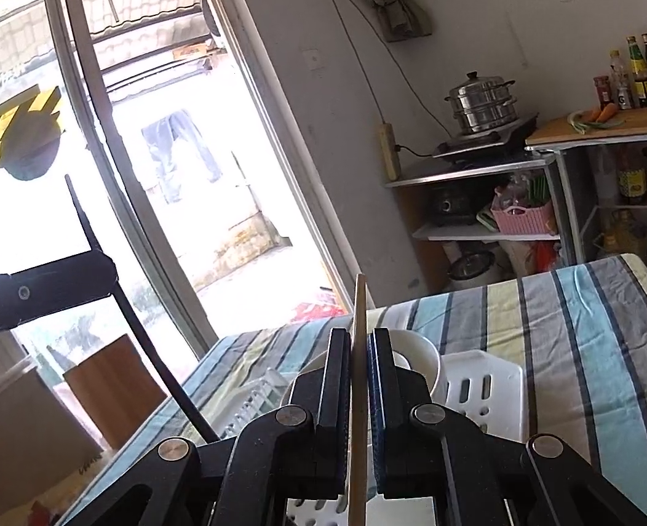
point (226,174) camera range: 3.125 m
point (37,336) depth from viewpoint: 1.003 m
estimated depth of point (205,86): 2.951 m
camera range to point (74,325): 1.094 m
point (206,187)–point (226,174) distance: 0.221 m
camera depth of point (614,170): 1.032 m
